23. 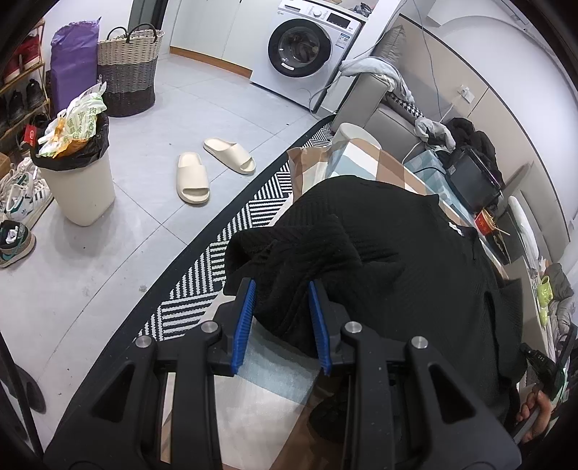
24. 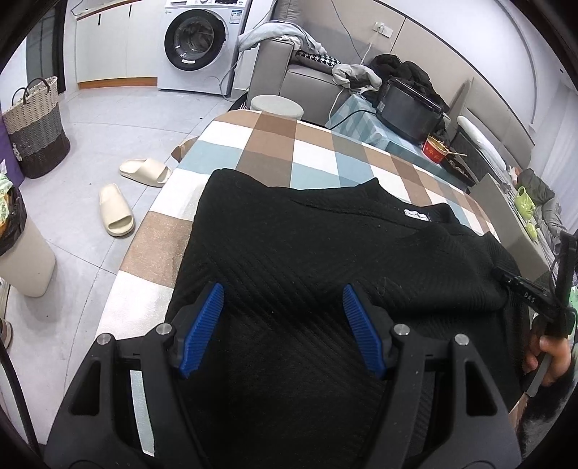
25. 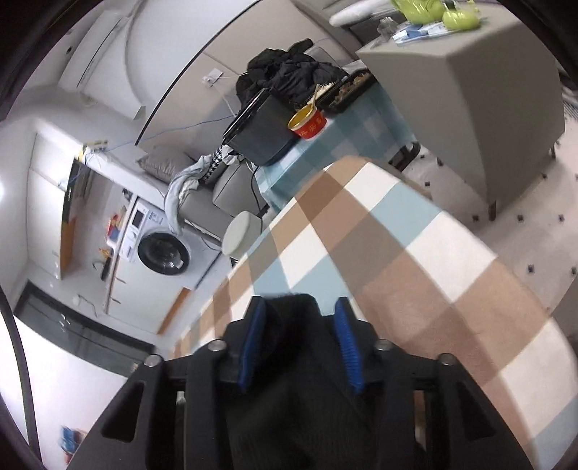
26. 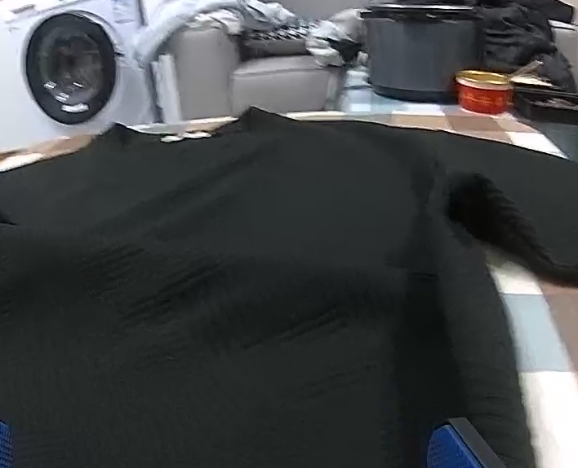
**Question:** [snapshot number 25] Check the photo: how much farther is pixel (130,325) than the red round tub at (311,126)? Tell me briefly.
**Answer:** 1772 millimeters behind.

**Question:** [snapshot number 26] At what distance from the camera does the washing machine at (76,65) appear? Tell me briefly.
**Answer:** Maybe 2079 millimeters.

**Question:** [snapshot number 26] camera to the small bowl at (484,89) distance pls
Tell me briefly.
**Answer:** It's 986 millimeters away.

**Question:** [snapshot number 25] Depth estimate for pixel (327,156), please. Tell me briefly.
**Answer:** Somewhere near 690 millimeters.

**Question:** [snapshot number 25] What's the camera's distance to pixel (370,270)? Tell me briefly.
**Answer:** 205 millimeters or so.

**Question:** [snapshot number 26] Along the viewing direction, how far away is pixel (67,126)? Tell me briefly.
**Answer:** The depth is 2180 millimeters.

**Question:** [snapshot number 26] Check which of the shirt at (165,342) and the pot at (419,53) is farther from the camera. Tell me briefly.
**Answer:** The more distant is the pot.

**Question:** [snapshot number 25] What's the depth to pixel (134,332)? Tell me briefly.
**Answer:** Pixel (134,332) sits about 2403 millimeters away.

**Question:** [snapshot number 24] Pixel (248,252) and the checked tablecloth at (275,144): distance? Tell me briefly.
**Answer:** Roughly 222 millimeters in a straight line.

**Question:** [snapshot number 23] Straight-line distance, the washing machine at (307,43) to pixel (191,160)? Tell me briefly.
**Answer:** Looks like 1411 millimeters.

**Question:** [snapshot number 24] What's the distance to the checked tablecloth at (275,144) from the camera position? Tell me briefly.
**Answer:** Roughly 323 millimeters from the viewpoint.

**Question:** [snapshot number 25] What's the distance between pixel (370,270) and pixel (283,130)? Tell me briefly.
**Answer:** I get 692 millimeters.

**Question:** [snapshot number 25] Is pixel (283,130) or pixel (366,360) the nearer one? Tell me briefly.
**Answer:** Pixel (366,360) is nearer the lens.

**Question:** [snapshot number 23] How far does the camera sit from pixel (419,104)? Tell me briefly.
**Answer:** It's 1564 millimeters away.

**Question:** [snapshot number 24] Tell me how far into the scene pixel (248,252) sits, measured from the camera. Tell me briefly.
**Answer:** I'd say 154 millimeters.

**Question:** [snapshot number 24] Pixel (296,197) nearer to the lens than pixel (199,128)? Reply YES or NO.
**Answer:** YES

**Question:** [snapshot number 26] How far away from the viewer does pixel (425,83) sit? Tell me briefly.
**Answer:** About 1095 millimeters from the camera.

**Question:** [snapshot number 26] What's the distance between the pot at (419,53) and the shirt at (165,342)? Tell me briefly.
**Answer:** approx 1023 millimeters

